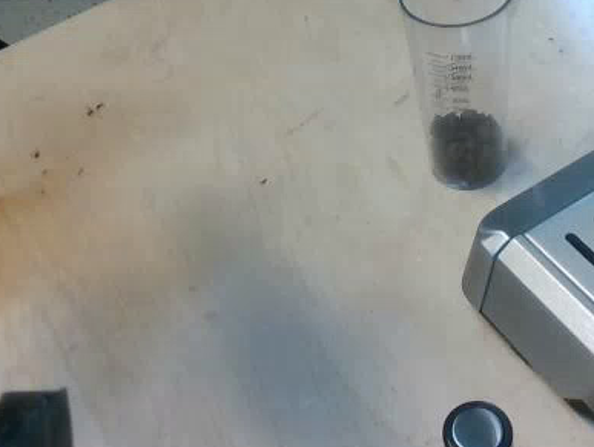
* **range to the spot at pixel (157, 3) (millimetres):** 655
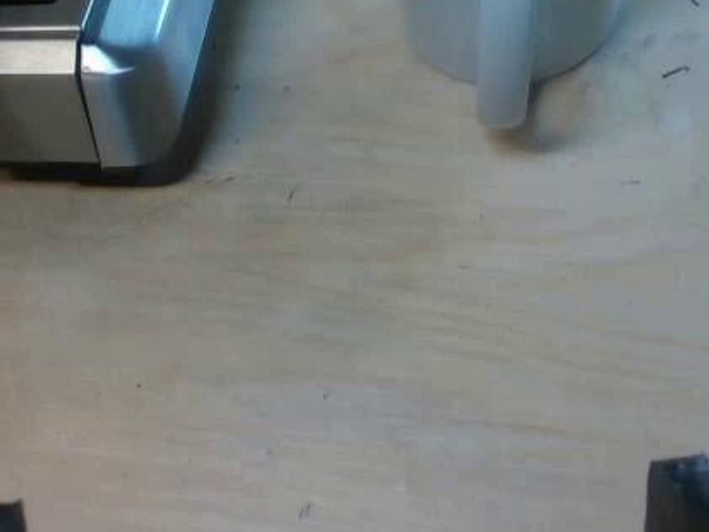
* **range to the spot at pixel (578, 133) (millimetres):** 361
